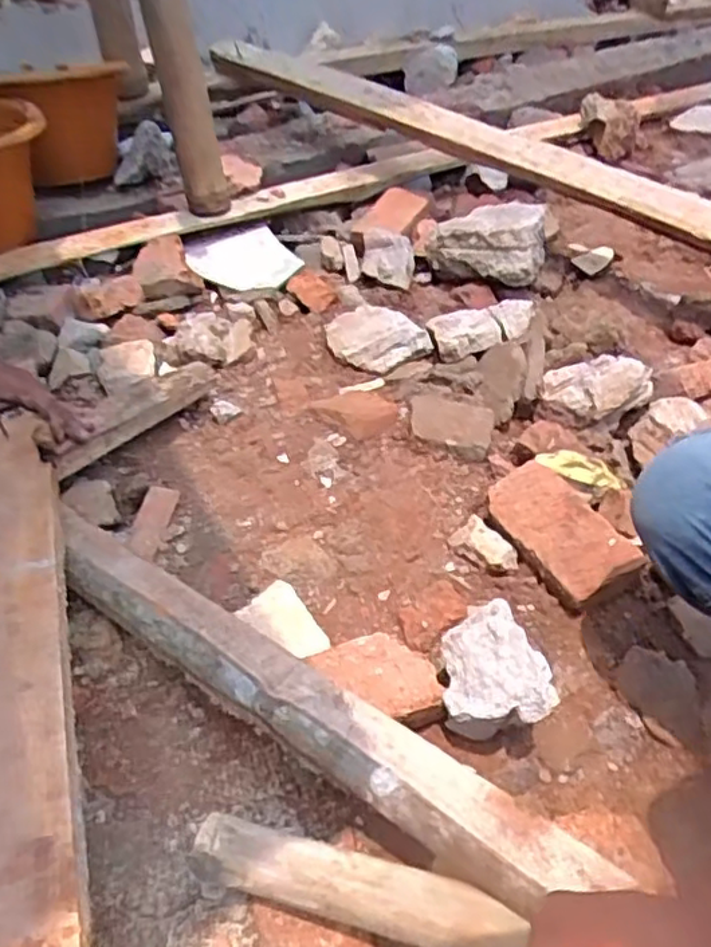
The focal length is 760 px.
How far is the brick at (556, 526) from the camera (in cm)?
78.1
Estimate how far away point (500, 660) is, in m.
0.620
